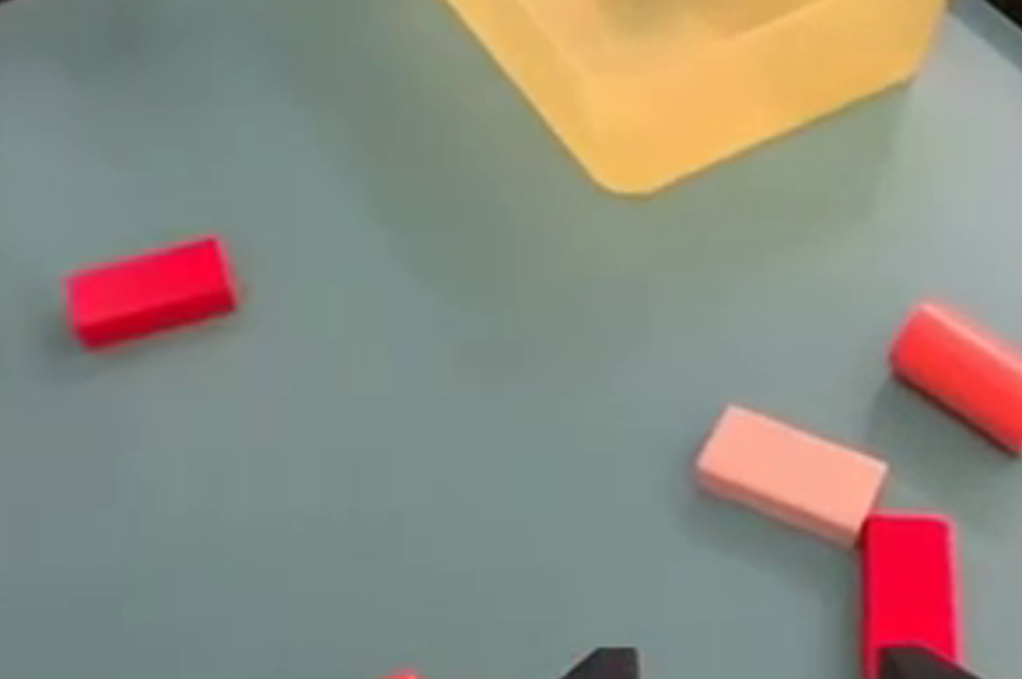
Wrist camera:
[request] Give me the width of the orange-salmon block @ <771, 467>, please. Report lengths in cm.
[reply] 3.2 centimeters.
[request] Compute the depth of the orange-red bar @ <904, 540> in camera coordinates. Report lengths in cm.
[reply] 38.4 centimeters.
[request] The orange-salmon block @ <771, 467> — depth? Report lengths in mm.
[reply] 400 millimeters.
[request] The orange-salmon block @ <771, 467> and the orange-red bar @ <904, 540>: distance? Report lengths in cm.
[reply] 5.3 centimeters.
